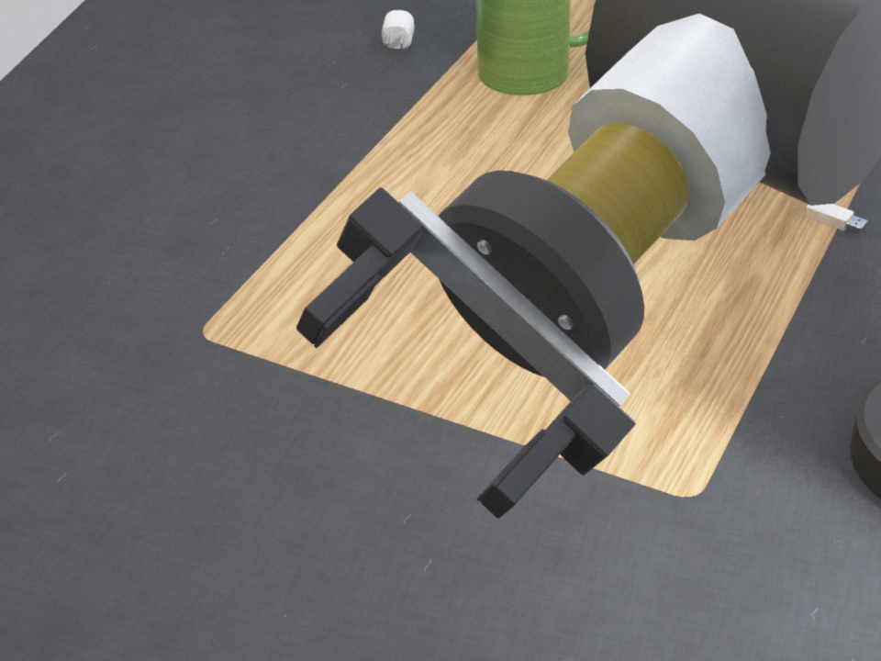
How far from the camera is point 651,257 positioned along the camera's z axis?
3.577 feet

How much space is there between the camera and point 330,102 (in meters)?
1.267

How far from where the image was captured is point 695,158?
48.4 cm

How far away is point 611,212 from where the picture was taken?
0.472m

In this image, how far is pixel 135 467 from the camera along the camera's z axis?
943 millimetres

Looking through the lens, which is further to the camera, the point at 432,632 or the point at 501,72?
the point at 501,72

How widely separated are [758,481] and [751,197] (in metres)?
0.301

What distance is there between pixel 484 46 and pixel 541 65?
0.052 metres

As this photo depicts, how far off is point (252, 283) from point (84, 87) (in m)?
0.329

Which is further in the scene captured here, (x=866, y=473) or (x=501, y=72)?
(x=501, y=72)

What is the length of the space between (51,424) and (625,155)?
1.961 feet

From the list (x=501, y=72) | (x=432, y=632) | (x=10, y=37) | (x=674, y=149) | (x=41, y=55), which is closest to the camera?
(x=674, y=149)

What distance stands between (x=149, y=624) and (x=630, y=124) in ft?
1.582

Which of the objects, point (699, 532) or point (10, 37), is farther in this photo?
point (10, 37)

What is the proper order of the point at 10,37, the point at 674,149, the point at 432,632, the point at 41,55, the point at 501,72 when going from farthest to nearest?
the point at 10,37, the point at 41,55, the point at 501,72, the point at 432,632, the point at 674,149

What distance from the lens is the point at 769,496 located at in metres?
0.908

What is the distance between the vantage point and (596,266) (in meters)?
0.446

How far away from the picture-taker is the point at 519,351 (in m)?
0.477

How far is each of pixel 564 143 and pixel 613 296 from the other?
2.531 ft

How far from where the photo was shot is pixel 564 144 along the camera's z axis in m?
1.206

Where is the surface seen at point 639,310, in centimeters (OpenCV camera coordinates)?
(6.2, -0.6, 46.3)

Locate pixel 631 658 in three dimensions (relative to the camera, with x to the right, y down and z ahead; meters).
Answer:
(0.105, 0.180, 0.820)

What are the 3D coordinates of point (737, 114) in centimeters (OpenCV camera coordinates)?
(9.7, -7.0, 48.6)
